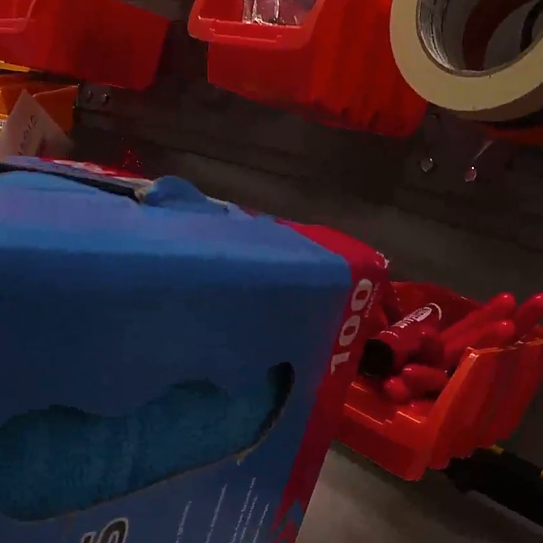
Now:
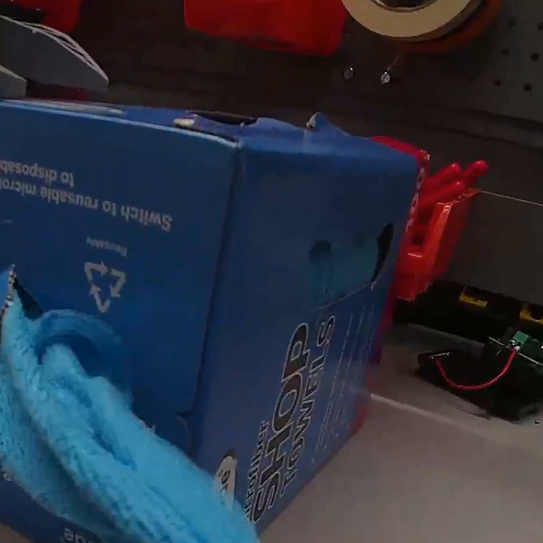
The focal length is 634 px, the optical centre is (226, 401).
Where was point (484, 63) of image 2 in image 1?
out of view
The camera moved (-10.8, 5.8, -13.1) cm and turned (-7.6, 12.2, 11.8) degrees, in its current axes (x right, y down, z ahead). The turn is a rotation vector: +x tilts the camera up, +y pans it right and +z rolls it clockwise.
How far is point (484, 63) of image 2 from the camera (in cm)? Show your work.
Match in image 1: out of view, so can't triangulate
Depth: about 51.8 cm
